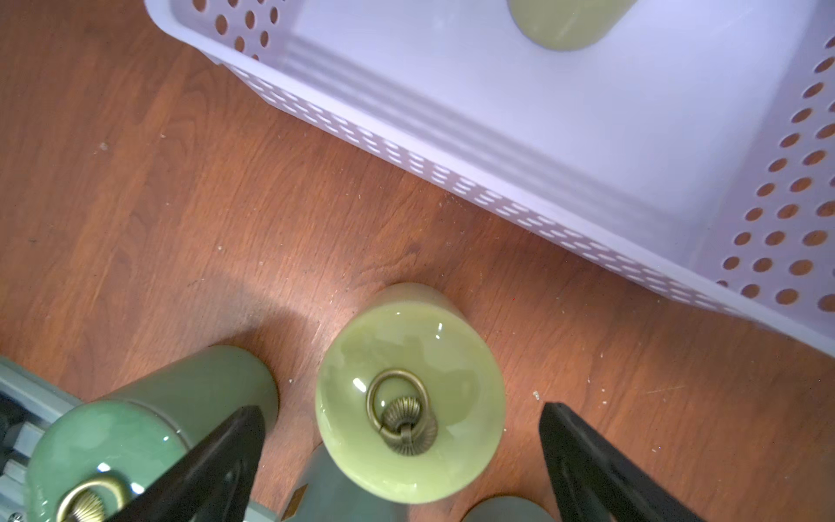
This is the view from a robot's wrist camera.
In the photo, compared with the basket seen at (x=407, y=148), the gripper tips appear lower.
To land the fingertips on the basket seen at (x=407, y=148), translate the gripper 0.0 cm right, 7.1 cm up and 6.6 cm forward.
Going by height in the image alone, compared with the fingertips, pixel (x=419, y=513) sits lower.
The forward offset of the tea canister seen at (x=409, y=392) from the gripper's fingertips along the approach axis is 1.6 cm.
